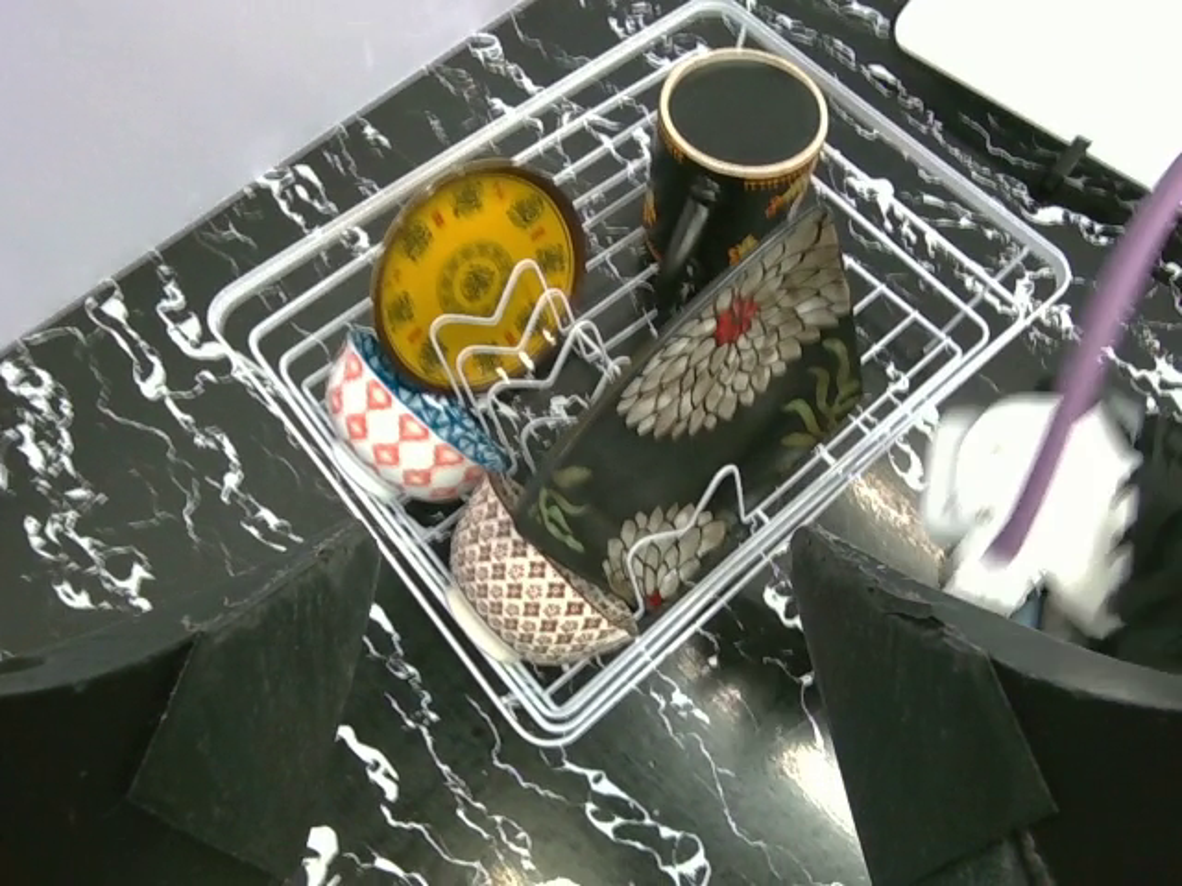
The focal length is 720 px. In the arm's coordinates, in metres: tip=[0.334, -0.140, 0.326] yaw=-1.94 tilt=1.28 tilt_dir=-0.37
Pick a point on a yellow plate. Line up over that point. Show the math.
Yellow plate: pixel (490, 216)
Going straight down, the gripper lands at: (589, 683)
Offset right in the image ≈ -0.064 m
Offset up in the image ≈ 0.262 m
Image right, in the arm's axes = (cos(yaw), sin(yaw)) = (cos(-1.94), sin(-1.94)) = (-0.361, -0.933)
Image up, in the arm's axes = (-sin(yaw), cos(yaw)) = (0.933, -0.361)
Move = offset right · image right + offset up · image up = -0.064 · (-0.361, -0.933) + 0.262 · (0.933, -0.361) = (0.268, -0.035) m
Target = tip + move = (0.334, -0.140) + (0.268, -0.035) = (0.602, -0.175) m
Length of the move = √(0.268² + (-0.035)²) = 0.270 m
Lined up before moving (within 0.02 m)? 0.270 ≥ 0.02, so no
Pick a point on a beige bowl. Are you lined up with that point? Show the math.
Beige bowl: pixel (551, 617)
Going straight down, the gripper lands at: (589, 683)
Offset right in the image ≈ -0.018 m
Offset up in the image ≈ 0.020 m
Image right, in the arm's axes = (cos(yaw), sin(yaw)) = (cos(-1.94), sin(-1.94)) = (-0.361, -0.933)
Image up, in the arm's axes = (-sin(yaw), cos(yaw)) = (0.933, -0.361)
Move = offset right · image right + offset up · image up = -0.018 · (-0.361, -0.933) + 0.020 · (0.933, -0.361) = (0.025, 0.010) m
Target = tip + move = (0.334, -0.140) + (0.025, 0.010) = (0.359, -0.130) m
Length of the move = √(0.025² + 0.010²) = 0.027 m
Lined up (within 0.02 m)? 0.027 ≥ 0.02, so no
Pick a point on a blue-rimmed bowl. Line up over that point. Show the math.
Blue-rimmed bowl: pixel (429, 451)
Going straight down, the gripper lands at: (589, 683)
Offset right in the image ≈ -0.083 m
Offset up in the image ≈ 0.104 m
Image right, in the arm's axes = (cos(yaw), sin(yaw)) = (cos(-1.94), sin(-1.94)) = (-0.361, -0.933)
Image up, in the arm's axes = (-sin(yaw), cos(yaw)) = (0.933, -0.361)
Move = offset right · image right + offset up · image up = -0.083 · (-0.361, -0.933) + 0.104 · (0.933, -0.361) = (0.127, 0.040) m
Target = tip + move = (0.334, -0.140) + (0.127, 0.040) = (0.461, -0.100) m
Length of the move = √(0.127² + 0.040²) = 0.133 m
Lined up before moving (within 0.02 m)? 0.133 ≥ 0.02, so no
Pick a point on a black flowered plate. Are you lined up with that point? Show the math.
Black flowered plate: pixel (748, 379)
Going straight down, the gripper lands at: (589, 683)
Offset right in the image ≈ 0.083 m
Offset up in the image ≈ 0.147 m
Image right, in the arm's axes = (cos(yaw), sin(yaw)) = (cos(-1.94), sin(-1.94)) = (-0.361, -0.933)
Image up, in the arm's axes = (-sin(yaw), cos(yaw)) = (0.933, -0.361)
Move = offset right · image right + offset up · image up = 0.083 · (-0.361, -0.933) + 0.147 · (0.933, -0.361) = (0.107, -0.131) m
Target = tip + move = (0.334, -0.140) + (0.107, -0.131) = (0.441, -0.271) m
Length of the move = √(0.107² + (-0.131)²) = 0.169 m
Lined up (within 0.02 m)? 0.169 ≥ 0.02, so no
